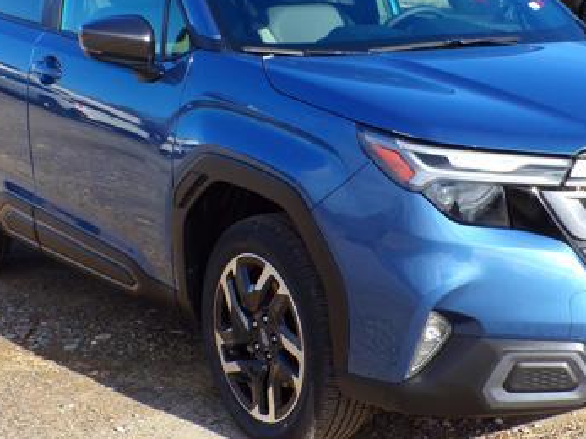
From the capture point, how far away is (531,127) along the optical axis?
12.1 ft

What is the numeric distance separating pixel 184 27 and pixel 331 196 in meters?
1.08

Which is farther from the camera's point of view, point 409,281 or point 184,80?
point 184,80

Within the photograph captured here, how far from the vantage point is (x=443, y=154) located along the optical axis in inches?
143

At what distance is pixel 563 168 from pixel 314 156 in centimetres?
74

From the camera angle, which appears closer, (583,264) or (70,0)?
(583,264)

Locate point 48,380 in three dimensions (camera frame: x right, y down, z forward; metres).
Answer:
(-0.94, 0.62, 5.20)

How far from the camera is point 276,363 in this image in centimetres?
424

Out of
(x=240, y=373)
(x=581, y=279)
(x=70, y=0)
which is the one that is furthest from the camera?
(x=70, y=0)

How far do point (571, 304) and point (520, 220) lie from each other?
10.6 inches

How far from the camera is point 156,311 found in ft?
19.9

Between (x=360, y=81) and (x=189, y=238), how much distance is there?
93 cm

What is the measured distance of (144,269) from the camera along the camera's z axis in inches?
192

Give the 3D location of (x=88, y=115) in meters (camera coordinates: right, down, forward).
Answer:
(-0.75, -0.38, 4.95)

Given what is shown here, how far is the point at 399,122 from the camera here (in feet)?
12.2

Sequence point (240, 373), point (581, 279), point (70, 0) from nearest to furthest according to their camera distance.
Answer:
point (581, 279), point (240, 373), point (70, 0)

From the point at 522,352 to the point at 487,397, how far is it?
178mm

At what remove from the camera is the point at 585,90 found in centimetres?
400

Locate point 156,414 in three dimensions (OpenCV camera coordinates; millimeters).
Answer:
(-489, 699, 4802)

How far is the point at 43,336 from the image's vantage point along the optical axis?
227 inches

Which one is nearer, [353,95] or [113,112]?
[353,95]

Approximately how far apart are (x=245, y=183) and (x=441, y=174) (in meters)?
0.77

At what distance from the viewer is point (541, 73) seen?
4191mm
